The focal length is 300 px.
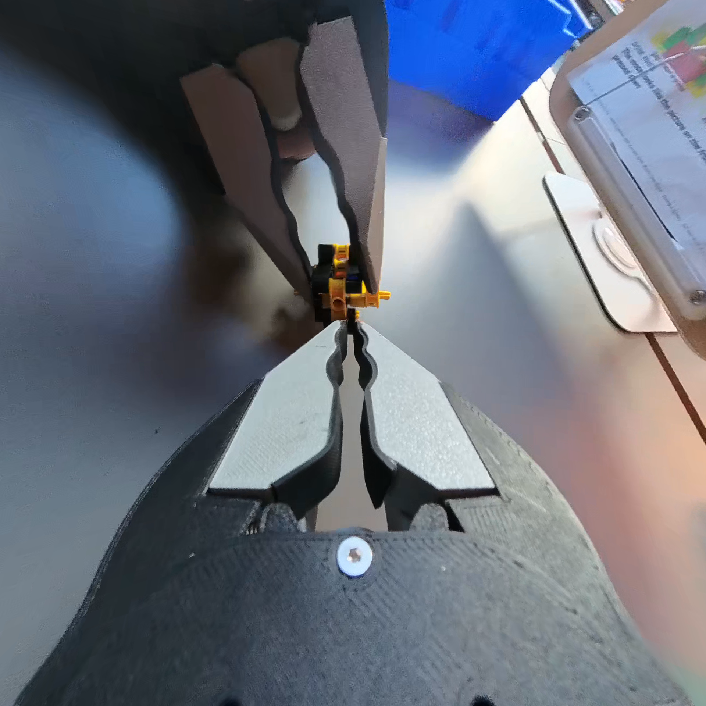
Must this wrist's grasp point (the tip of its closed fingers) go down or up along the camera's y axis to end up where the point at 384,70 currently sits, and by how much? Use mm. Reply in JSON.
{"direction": "up", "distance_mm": 96}

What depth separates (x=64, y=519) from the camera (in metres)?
0.111

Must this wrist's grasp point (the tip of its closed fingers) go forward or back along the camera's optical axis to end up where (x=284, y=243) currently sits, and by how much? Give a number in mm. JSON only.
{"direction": "back", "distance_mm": 21}

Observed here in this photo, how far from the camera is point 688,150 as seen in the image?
0.242m

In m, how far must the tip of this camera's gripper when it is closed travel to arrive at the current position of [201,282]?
0.087

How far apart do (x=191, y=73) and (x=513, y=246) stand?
0.943ft

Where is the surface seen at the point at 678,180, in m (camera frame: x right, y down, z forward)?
(0.268, -0.142, 0.244)

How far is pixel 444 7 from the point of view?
261 mm

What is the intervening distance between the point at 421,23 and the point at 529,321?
11.37 inches

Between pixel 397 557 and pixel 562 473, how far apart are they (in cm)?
22.4

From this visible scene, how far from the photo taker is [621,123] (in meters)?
0.264

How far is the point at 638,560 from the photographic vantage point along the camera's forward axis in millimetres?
211

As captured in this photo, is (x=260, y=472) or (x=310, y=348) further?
(x=310, y=348)

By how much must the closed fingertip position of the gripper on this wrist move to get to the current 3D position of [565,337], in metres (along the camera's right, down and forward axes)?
(0.197, 0.000, 0.122)

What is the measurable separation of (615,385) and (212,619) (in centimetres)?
35.5

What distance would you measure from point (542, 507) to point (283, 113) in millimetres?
185

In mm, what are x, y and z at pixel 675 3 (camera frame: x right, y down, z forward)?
(270, -293, 248)

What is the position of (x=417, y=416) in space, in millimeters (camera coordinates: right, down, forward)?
(18, 18, 83)

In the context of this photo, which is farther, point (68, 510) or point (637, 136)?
point (637, 136)

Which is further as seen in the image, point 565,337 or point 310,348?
point 565,337

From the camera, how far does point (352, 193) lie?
0.412 ft

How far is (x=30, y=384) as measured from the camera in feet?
0.395

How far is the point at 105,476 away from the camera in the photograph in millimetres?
119

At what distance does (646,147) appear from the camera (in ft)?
0.835

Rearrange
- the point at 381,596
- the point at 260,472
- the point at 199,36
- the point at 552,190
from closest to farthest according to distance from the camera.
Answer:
the point at 381,596 < the point at 260,472 < the point at 199,36 < the point at 552,190

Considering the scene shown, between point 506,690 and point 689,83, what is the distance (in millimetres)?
421

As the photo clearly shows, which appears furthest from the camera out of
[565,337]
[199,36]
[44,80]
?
[565,337]
